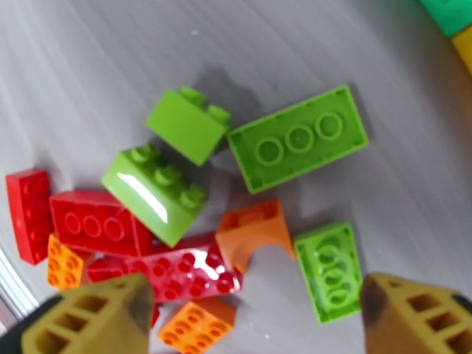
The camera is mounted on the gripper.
How far is the light green brick laterally from where the fingertips are? right by 1.4 in
How far should I advance the hand so its fingertips are level with the light green brick? 1.5 in
